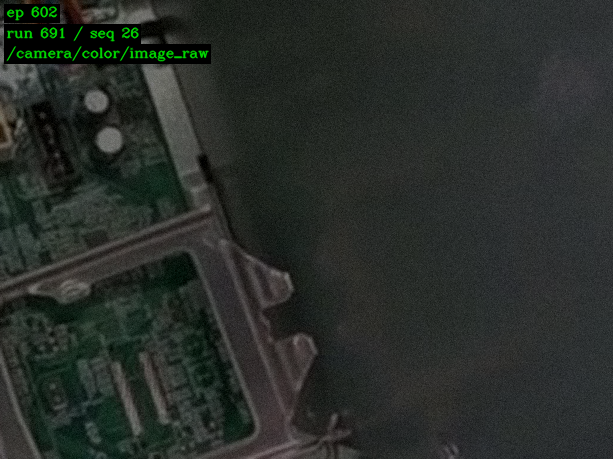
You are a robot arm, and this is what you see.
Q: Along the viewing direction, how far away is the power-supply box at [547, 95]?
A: 8.6 cm
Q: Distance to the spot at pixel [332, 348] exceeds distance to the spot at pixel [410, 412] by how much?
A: 2.7 cm
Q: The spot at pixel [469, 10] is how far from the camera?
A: 9.4 cm
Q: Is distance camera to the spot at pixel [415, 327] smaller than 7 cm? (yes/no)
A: No
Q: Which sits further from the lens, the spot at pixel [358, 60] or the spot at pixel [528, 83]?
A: The spot at pixel [358, 60]
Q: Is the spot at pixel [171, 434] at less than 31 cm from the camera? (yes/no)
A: Yes
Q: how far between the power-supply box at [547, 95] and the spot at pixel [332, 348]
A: 8.9 cm
